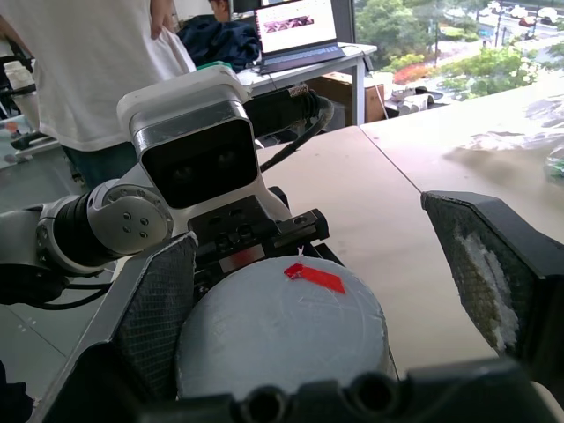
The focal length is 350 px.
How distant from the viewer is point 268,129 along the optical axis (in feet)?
0.470

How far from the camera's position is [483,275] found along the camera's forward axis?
0.072 meters

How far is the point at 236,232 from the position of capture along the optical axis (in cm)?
14.2

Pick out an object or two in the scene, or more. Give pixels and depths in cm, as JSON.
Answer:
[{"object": "person", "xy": [88, 70], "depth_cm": 94.6}]

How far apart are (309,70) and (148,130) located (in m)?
1.085

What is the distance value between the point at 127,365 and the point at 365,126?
638mm

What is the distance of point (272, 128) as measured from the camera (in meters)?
0.144

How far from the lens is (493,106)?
631 millimetres

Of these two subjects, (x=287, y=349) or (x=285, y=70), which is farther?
(x=285, y=70)

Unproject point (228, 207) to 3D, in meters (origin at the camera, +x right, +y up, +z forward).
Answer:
(-0.022, 0.002, 0.155)

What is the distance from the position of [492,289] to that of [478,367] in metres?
0.031

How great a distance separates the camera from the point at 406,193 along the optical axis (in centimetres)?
45.1

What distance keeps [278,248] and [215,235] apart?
0.026m

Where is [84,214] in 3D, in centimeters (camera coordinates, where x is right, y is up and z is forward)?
(-13.4, -0.3, 23.7)

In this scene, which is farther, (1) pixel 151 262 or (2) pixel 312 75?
(2) pixel 312 75

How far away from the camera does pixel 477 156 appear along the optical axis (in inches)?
18.72

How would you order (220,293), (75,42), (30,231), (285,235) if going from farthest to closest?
1. (75,42)
2. (30,231)
3. (285,235)
4. (220,293)

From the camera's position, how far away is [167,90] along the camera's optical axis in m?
0.119
